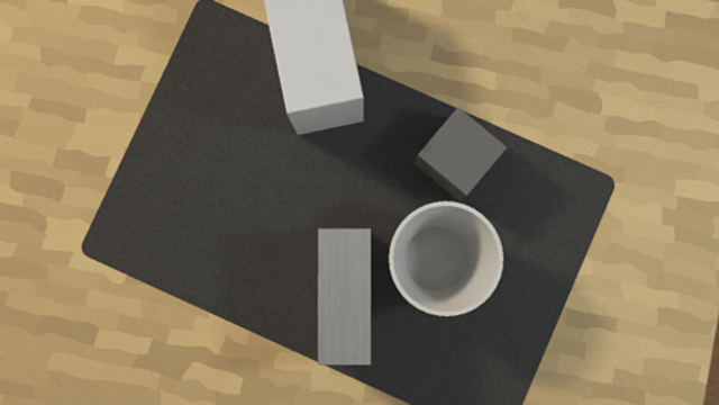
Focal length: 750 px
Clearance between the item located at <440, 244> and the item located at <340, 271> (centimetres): 1.4
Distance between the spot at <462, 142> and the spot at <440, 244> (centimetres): 9.2
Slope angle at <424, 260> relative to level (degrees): 0
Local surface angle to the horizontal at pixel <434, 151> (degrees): 0
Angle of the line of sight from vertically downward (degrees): 4
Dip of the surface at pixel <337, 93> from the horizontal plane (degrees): 0
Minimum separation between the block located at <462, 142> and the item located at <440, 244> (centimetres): 1.4
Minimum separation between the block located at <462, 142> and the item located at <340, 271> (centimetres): 6.9
